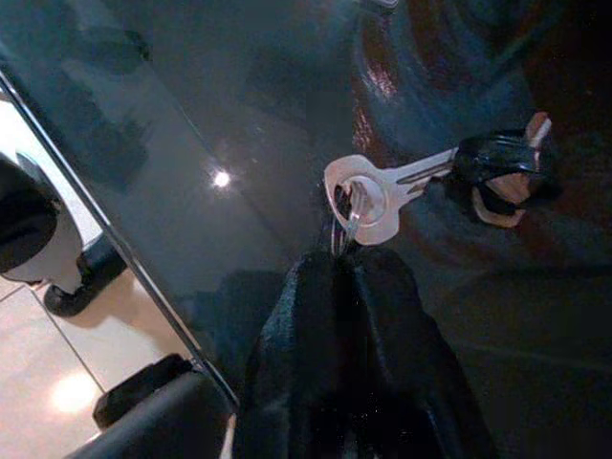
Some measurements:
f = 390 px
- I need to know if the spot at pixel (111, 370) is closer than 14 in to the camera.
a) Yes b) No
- b) No
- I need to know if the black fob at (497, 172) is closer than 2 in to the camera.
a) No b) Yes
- a) No
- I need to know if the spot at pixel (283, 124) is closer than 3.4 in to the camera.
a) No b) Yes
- a) No
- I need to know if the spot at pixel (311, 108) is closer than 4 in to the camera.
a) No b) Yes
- a) No
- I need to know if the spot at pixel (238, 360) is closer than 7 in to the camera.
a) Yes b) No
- a) Yes
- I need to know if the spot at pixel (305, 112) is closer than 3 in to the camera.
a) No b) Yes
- a) No
